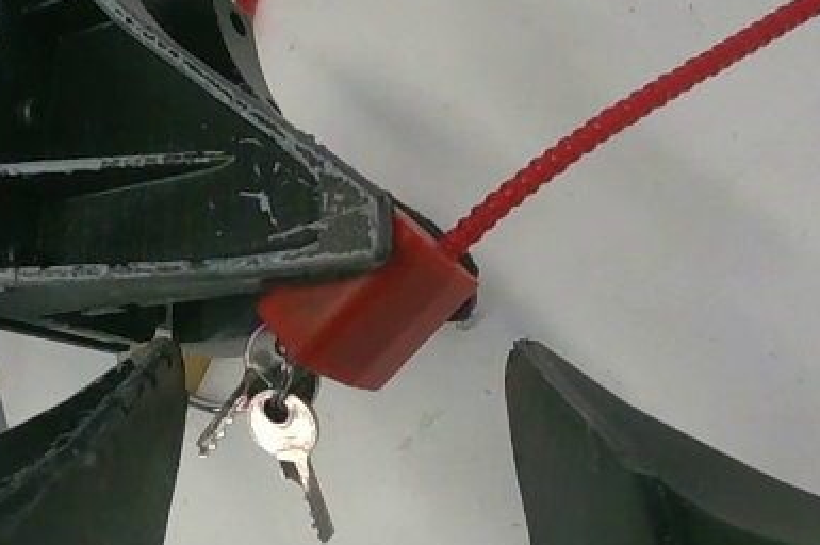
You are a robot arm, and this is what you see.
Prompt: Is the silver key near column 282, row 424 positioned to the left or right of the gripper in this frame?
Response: It's left for the silver key near column 282, row 424.

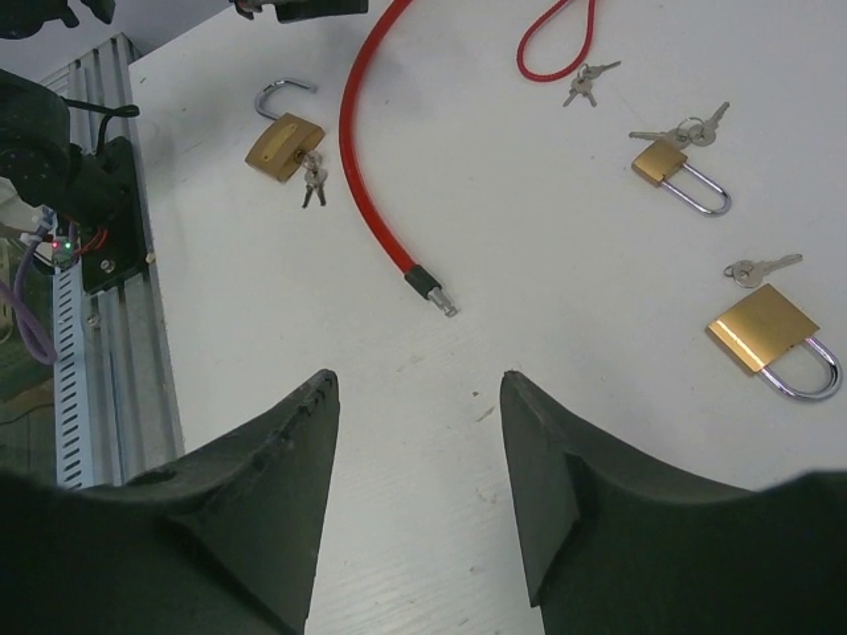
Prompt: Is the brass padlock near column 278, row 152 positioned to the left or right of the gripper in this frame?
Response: It's left for the brass padlock near column 278, row 152.

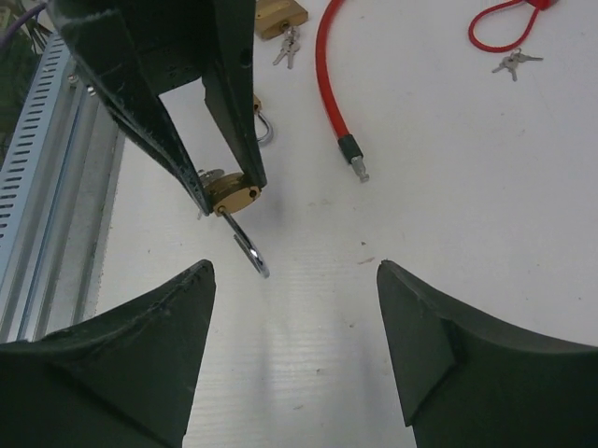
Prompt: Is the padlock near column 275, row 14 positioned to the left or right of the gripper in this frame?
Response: It's left for the padlock near column 275, row 14.

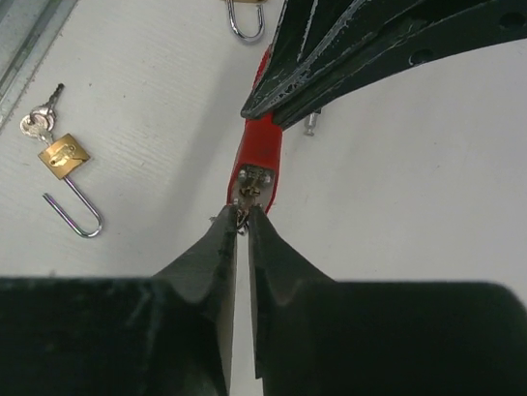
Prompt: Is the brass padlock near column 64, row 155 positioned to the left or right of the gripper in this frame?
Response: It's left for the brass padlock near column 64, row 155.

